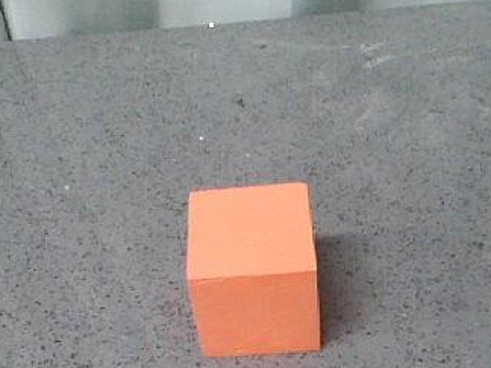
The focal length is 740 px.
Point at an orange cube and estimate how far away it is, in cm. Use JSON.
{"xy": [252, 264], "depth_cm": 33.5}
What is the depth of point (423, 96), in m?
0.518
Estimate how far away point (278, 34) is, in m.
0.588
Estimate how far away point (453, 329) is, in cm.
37.9
